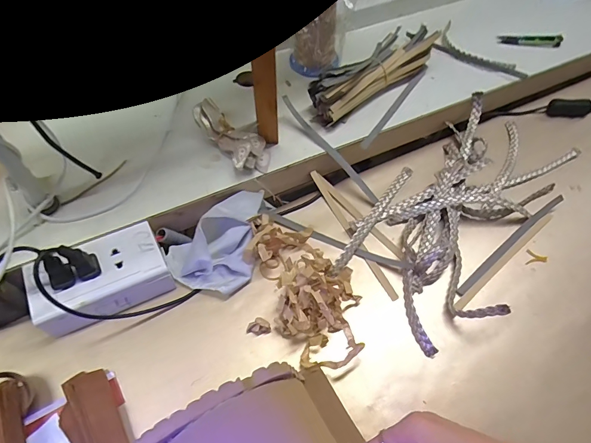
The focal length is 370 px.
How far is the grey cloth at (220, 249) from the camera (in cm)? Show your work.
Edge pixels: (230, 196), (230, 294)
Real span ≈ 10.5 cm
Apparent span = 294 - 196 = 98 px
Distance = focal length · real span / apparent span = 370 · 10.5 / 98 = 39.6 cm
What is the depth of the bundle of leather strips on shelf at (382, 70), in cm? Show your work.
Edge pixels: (315, 109), (440, 31)
Real span ≈ 19.7 cm
Apparent span = √((440 - 315)² + (109 - 31)²) = 147 px
Distance = focal length · real span / apparent span = 370 · 19.7 / 147 = 49.6 cm
